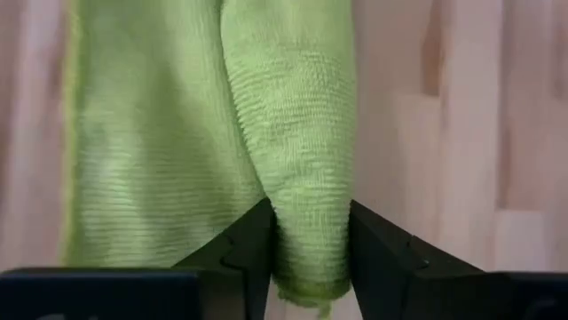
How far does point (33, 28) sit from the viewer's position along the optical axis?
85 millimetres

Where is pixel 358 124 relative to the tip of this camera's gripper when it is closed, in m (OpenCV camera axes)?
(0.022, -0.036, 0.017)

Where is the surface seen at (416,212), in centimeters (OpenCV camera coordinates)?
(6.3, 2.4, 13.9)

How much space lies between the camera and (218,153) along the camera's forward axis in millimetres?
102

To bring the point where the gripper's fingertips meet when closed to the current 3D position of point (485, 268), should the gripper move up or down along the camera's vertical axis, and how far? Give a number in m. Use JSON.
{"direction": "down", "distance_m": 0.040}

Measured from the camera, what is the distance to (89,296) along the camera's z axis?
0.115 feet

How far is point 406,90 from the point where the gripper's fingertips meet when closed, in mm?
76

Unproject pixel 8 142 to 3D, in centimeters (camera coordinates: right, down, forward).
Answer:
(-8.1, -0.6, 8.3)

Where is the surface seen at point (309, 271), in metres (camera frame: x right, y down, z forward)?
(0.007, 0.032, 0.085)

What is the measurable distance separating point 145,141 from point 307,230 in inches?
2.33

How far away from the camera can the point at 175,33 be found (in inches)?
3.94

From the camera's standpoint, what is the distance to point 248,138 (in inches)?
3.82

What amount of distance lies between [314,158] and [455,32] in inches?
4.71

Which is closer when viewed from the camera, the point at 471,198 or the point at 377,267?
the point at 377,267

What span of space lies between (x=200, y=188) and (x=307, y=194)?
0.038m

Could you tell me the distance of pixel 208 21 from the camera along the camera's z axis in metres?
0.102

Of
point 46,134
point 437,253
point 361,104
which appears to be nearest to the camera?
point 437,253

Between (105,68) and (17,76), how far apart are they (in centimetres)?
2.3

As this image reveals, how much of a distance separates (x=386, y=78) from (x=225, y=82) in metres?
0.074

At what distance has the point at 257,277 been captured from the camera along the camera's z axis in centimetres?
7.0

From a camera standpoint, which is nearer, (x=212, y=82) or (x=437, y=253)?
(x=437, y=253)

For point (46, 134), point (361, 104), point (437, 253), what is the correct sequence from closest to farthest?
1. point (437, 253)
2. point (46, 134)
3. point (361, 104)

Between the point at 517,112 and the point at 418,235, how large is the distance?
0.100 metres

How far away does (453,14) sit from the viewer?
0.148m

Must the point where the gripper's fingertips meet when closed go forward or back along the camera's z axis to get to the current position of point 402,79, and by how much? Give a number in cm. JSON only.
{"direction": "forward", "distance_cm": 2.6}

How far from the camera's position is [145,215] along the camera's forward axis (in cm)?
9.1

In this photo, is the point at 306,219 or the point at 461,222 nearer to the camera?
the point at 306,219
